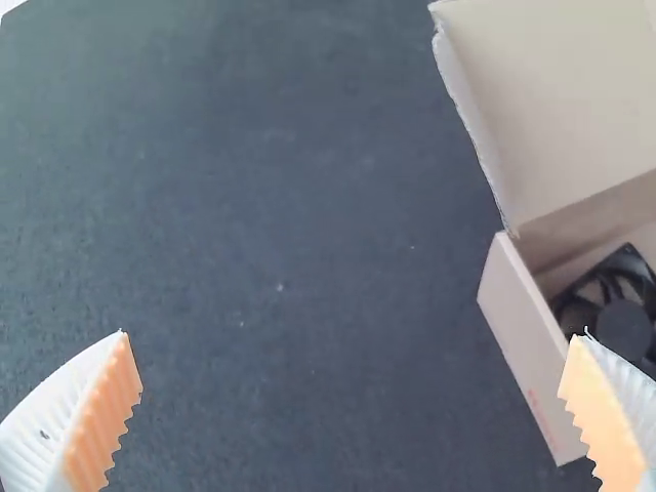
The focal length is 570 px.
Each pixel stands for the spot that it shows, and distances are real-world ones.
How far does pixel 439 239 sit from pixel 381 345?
0.088 metres

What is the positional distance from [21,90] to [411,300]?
0.506m

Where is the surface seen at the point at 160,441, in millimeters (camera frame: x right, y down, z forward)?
(-127, 122, 335)

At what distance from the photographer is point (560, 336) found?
0.264 m

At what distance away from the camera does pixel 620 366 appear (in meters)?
0.109

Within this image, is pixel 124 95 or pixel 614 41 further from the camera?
pixel 124 95

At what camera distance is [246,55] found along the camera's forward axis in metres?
0.502

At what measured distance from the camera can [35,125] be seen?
48.8 centimetres

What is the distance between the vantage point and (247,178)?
429mm

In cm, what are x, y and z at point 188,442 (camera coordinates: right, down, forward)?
(-10.7, 12.0, 33.4)

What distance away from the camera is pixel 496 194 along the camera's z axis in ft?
0.717

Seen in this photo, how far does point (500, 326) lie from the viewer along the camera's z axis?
34.2cm

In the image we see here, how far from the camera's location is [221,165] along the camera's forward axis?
0.438m

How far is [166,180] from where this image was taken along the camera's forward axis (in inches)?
17.13

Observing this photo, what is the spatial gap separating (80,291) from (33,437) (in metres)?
0.340

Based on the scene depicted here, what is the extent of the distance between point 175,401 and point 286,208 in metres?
0.162

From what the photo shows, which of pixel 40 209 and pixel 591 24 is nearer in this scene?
pixel 591 24

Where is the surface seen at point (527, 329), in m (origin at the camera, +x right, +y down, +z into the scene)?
(0.095, 0.040, 0.297)

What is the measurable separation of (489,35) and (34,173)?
420mm

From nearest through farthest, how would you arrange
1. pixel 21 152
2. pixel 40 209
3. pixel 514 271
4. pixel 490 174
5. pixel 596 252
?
pixel 490 174 < pixel 514 271 < pixel 596 252 < pixel 40 209 < pixel 21 152

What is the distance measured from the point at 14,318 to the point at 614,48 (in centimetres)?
48.7

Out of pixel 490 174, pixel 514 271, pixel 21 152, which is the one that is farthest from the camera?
pixel 21 152

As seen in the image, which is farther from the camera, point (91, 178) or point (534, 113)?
point (91, 178)
